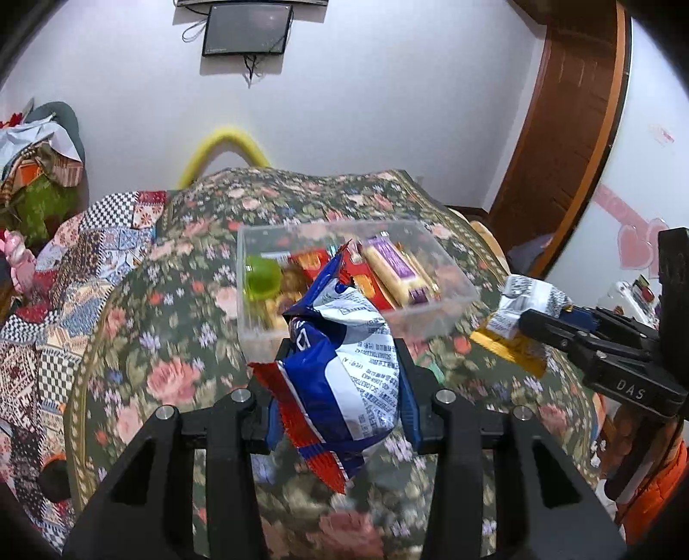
1. point (x=313, y=432) further than 0.2 metres from cam
Return JSON.
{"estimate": false}
2. point (x=353, y=93) further than 2 metres from cam
Return JSON.
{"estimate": false}
3. point (x=498, y=330) further than 0.09 metres from cam
Return JSON.
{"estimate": true}
4. point (x=438, y=238) further than 1.1 metres from cam
Return JSON.
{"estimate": false}
5. point (x=488, y=386) further than 0.6 metres from cam
Return JSON.
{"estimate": false}
6. point (x=325, y=76) further than 0.57 metres from cam
Return JSON.
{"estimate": true}
